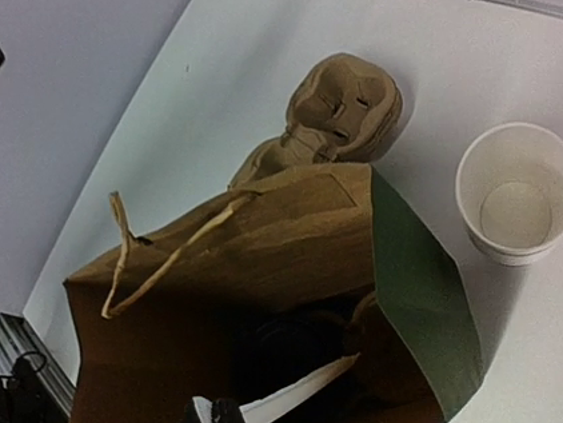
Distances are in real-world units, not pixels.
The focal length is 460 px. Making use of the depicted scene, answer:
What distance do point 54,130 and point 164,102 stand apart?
0.184 m

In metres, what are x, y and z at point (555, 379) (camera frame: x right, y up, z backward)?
(0.246, -0.148, -0.341)

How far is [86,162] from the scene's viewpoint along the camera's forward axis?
0.718m

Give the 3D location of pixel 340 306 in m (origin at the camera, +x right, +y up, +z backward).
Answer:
(0.057, -0.089, -0.426)

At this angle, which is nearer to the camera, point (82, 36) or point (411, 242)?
point (411, 242)

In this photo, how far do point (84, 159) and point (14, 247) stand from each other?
0.633ft

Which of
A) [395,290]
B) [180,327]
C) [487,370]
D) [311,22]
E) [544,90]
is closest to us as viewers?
[395,290]

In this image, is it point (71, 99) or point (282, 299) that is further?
point (71, 99)

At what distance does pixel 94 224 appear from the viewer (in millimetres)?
682

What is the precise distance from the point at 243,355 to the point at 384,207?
10.05 inches

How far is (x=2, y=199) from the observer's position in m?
0.620

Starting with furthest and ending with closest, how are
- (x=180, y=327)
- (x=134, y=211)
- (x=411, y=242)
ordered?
(x=134, y=211) → (x=180, y=327) → (x=411, y=242)

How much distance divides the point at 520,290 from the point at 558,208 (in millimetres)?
102

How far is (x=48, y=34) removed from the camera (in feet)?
1.904

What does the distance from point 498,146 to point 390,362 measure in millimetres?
203

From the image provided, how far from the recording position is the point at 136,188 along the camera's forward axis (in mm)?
657

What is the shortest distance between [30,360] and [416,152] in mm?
639

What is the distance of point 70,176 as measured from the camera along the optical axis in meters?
0.706

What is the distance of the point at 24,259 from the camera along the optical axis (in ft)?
2.261

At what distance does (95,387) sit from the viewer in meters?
0.243

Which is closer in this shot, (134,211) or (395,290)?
(395,290)

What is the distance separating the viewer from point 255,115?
0.589 meters

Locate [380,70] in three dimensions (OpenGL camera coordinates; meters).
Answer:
(0.101, 0.138, -0.433)
